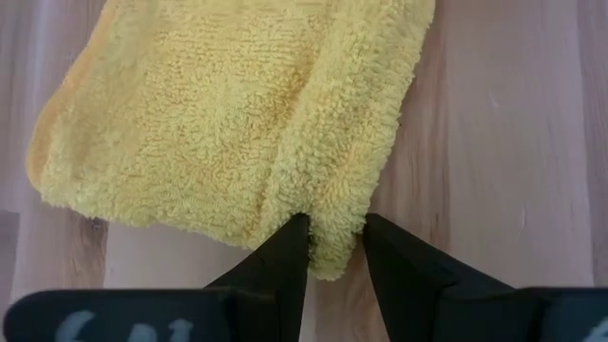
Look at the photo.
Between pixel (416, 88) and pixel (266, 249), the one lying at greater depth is pixel (416, 88).
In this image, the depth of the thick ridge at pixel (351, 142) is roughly 0.103 metres.
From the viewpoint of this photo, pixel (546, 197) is 0.098 metres away.
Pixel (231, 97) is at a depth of 0.109 metres.
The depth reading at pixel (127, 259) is 0.117 metres.
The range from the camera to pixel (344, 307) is 0.104 metres.
